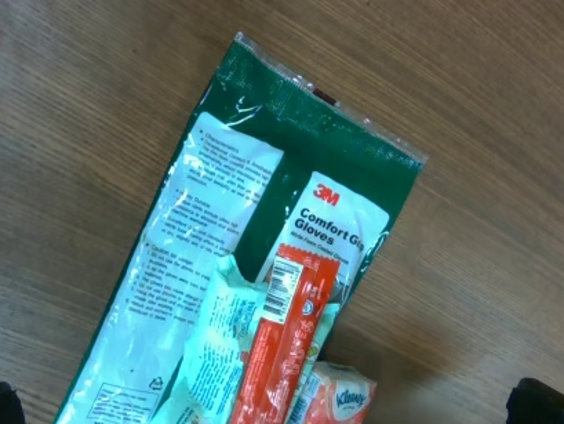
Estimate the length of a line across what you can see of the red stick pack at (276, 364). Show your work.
Physical span ≈ 2.7 cm
Edge pixels: (250, 355), (299, 372)
Apparent span = √((299 - 250)² + (372 - 355)²) = 52 px
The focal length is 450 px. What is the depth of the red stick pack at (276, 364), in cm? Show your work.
Depth = focal length × physical span / apparent span = 450 × 2.7 / 52 = 23.4 cm
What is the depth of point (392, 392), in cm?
31.2
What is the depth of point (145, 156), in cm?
25.0
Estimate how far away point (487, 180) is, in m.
0.310
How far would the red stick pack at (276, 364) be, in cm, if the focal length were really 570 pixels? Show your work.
Depth = focal length × physical span / apparent span = 570 × 2.7 / 52 = 29.6 cm
